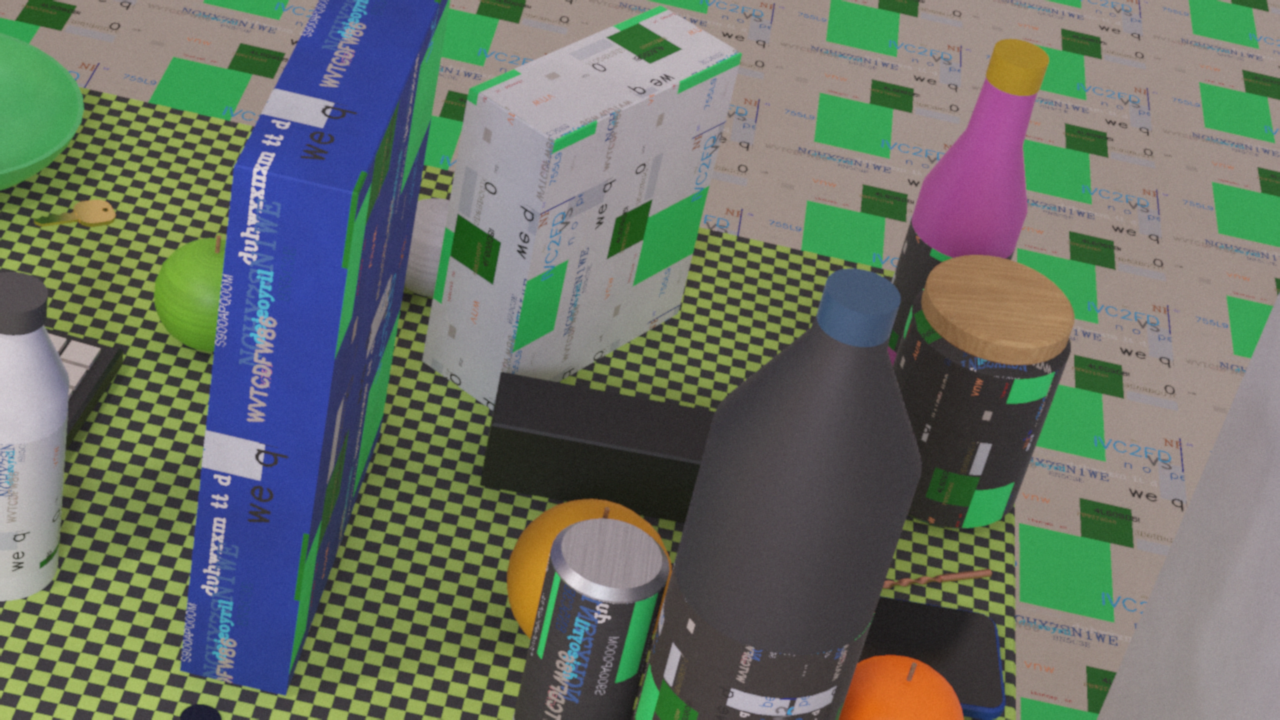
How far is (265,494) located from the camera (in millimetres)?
1096

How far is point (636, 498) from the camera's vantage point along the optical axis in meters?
1.312

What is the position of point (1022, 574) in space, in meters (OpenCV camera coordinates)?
(0.362, 0.203, 2.350)

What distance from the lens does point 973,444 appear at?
1.317 m

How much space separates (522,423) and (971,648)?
259 mm

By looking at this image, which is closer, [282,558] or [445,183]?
[282,558]

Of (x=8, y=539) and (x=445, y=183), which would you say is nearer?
(x=8, y=539)

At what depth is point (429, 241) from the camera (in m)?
1.400

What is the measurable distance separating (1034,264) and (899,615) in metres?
1.547

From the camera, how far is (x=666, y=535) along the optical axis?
1311 mm

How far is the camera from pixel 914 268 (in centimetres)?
138.1

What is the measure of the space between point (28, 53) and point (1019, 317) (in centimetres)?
62.0

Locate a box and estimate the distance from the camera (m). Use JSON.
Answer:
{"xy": [577, 201], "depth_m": 1.305}

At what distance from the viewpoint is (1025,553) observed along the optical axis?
7.795 feet

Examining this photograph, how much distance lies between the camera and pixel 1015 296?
4.317ft

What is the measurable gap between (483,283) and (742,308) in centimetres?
21.4

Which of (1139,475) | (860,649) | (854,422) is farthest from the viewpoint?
(1139,475)

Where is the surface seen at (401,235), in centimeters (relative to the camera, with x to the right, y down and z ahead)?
(-11.5, -6.0, 120.0)
